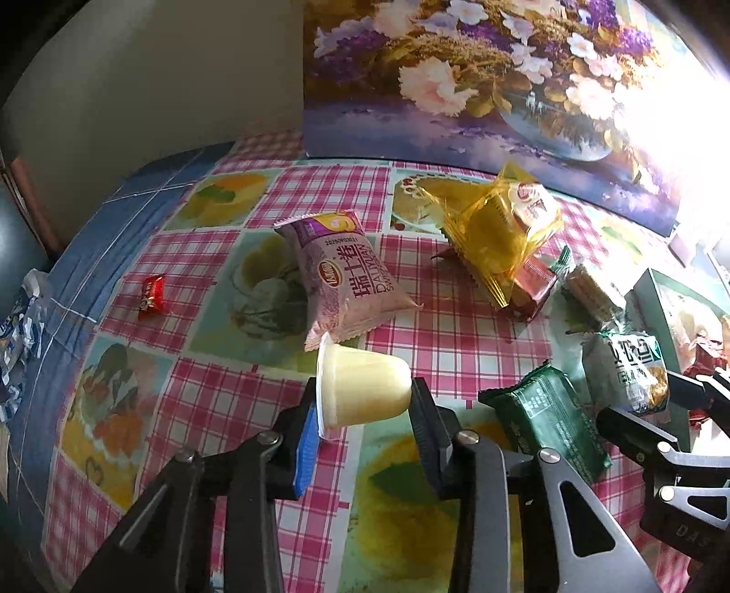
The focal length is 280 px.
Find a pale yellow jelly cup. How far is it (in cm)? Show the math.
Pixel: (361, 388)
Edges: (315, 386), (411, 386)
Size in pixels = 411 − 315 = 96 px
Actual size ≈ 3.8 cm
Distance = focal length × actual size / size in pixels = 280 × 3.8 / 96 = 11.1 cm
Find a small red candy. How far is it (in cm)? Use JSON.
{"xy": [152, 292], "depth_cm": 17.4}
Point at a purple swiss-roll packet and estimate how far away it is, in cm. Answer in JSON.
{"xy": [351, 283], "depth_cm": 14.8}
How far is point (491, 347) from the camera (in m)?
0.160
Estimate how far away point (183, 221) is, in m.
0.252
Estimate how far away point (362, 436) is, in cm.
13.5
